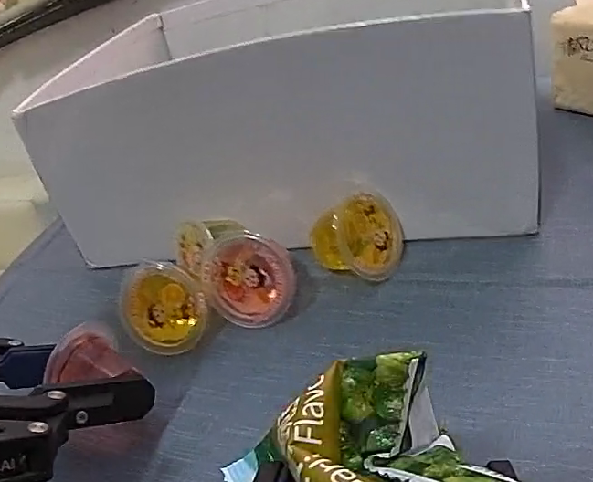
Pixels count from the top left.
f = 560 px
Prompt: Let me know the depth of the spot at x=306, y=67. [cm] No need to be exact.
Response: Somewhere near 25 cm.

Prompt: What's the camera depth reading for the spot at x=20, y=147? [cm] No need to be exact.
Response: It's 94 cm away.

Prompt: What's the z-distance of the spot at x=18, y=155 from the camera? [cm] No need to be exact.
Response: Depth: 96 cm.

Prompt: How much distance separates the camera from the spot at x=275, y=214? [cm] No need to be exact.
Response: Depth: 31 cm.

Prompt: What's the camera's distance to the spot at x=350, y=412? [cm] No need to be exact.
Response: 11 cm from the camera.

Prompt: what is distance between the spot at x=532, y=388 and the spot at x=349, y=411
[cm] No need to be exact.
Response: Somewhere around 12 cm.

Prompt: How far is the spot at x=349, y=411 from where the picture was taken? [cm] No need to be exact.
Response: Around 11 cm.

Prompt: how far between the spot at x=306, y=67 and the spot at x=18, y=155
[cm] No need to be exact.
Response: Around 89 cm.

